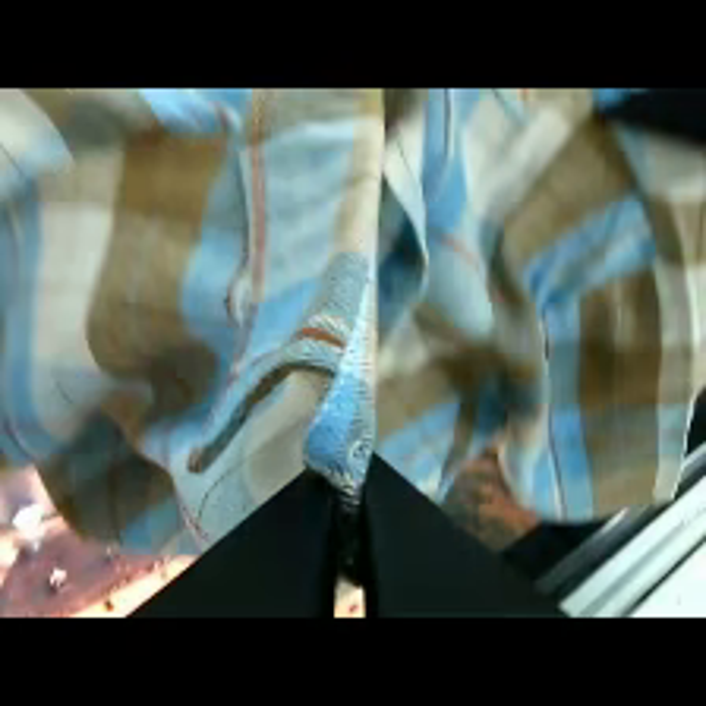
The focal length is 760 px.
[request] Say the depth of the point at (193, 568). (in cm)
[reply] approximately 10.7 centimetres
